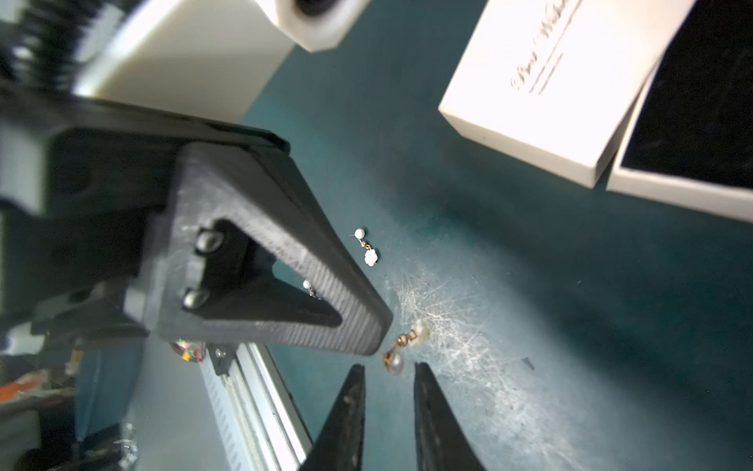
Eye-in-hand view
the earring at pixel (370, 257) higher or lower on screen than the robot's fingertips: higher
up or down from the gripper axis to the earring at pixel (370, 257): down
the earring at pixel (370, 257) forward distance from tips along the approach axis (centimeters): 11.6
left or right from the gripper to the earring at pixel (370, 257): left
